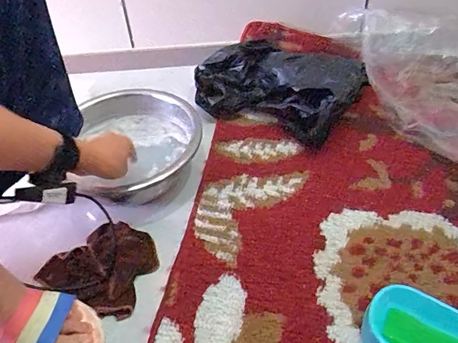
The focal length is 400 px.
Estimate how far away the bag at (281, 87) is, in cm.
89.9
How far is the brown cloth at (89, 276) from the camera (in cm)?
63.8
